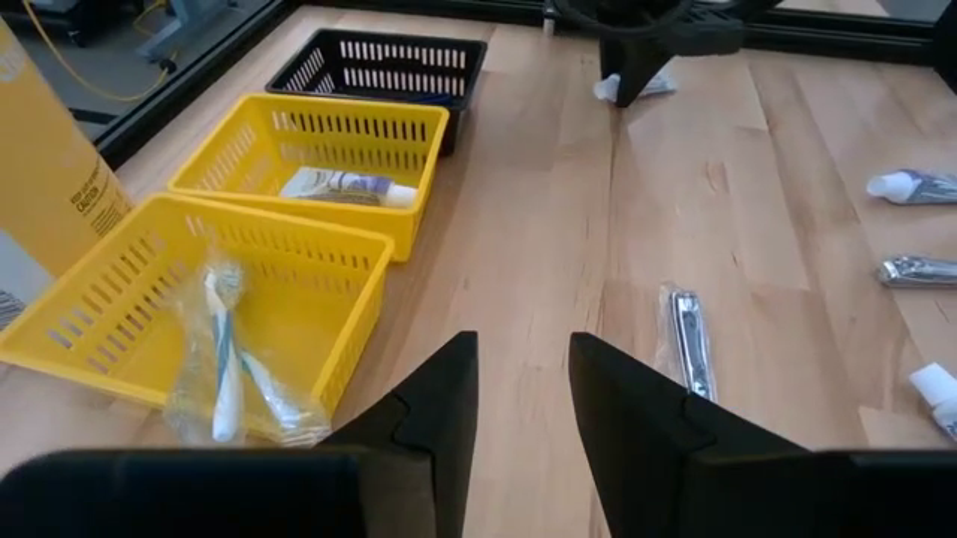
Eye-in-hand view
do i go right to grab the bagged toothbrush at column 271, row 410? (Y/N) N
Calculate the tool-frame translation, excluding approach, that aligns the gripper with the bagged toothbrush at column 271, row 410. left: 94 mm, then down: 61 mm
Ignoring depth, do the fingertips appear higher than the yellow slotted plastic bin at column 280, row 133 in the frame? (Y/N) N
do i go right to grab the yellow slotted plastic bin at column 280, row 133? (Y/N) N
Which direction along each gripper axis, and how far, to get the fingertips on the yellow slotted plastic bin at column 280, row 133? left: 165 mm, then up: 30 mm, then forward: 284 mm
